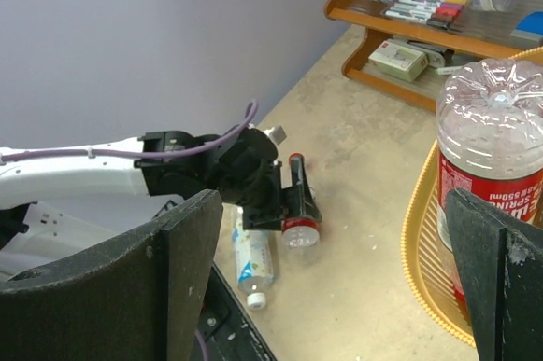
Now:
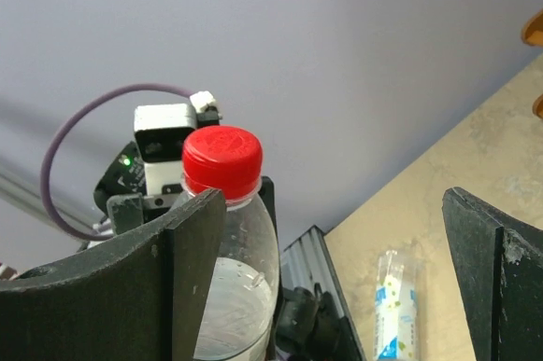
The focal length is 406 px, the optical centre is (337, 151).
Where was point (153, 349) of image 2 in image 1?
on the gripper
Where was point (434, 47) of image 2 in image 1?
[259, 26]
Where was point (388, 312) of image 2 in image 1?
[241, 245]
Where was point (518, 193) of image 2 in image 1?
[337, 136]
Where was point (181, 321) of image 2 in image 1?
on the gripper
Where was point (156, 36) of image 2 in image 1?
out of view
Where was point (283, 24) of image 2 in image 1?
[114, 6]
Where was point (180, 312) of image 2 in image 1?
on the gripper
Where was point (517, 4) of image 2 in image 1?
out of view
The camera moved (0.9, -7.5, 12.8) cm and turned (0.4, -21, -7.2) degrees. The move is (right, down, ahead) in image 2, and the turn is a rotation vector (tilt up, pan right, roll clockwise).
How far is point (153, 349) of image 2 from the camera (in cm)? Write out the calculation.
Match in image 1: it moves with the camera, so can't triangulate
Depth ≈ 9.3 cm
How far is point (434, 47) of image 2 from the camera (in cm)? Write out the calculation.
Match in image 1: (259, 26)
Lens distortion: small
With the camera's turn undone = (259, 26) rotated by (-0.4, 21, 7.2) degrees = (425, 29)
Disparity in y = 29 - 47 = -18 px
Pixels from centre = 29 - 151 = -122 px
Depth = (focal length * move down - pixels from centre * move ahead) / disparity = (406 * (-7.5) - (-122) * 12.8) / (-18) = (-3045 - (-1561.6)) / (-18) = -1483.4 / (-18) = 82.4 cm
